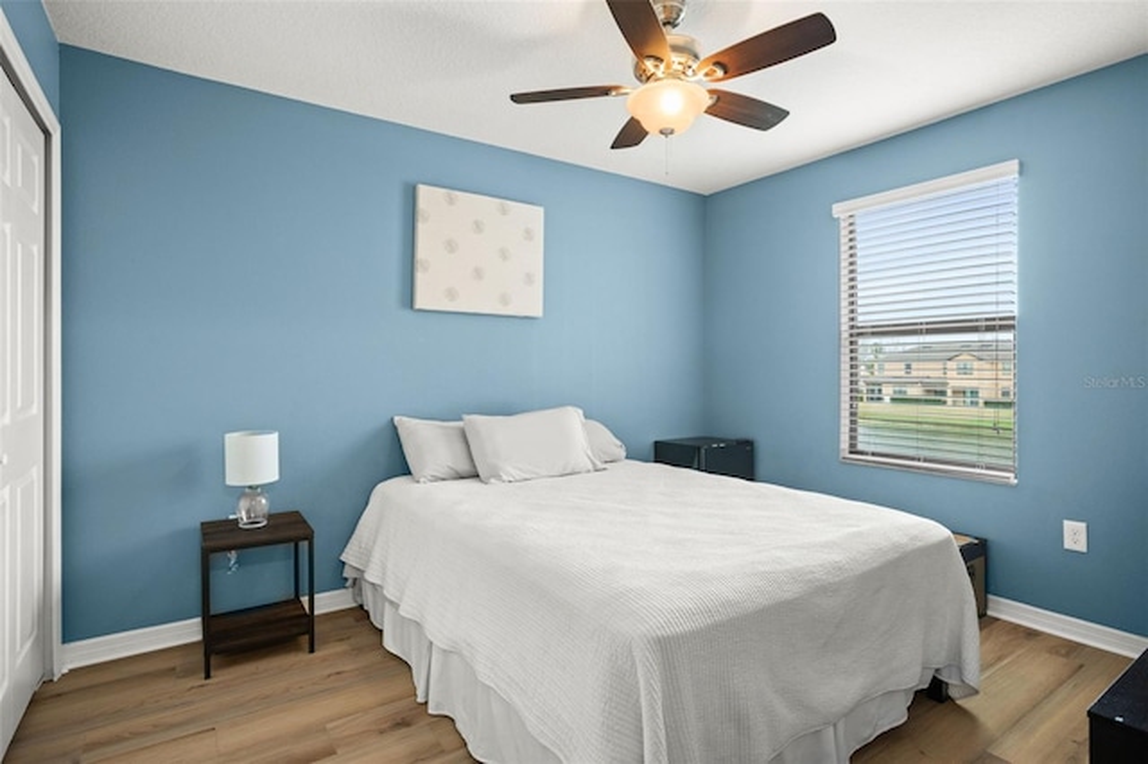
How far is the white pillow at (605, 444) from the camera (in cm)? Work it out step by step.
Endpoints: (585, 418), (622, 460)
Physical span ~ 33.8 cm
Span in the image = sqrt((622 - 585)**2 + (460 - 418)**2) = 56 px
Focal length ~ 610 px
Depth = focal length * physical span / span in the image = 610 * 33.8 / 56 = 368.2 cm
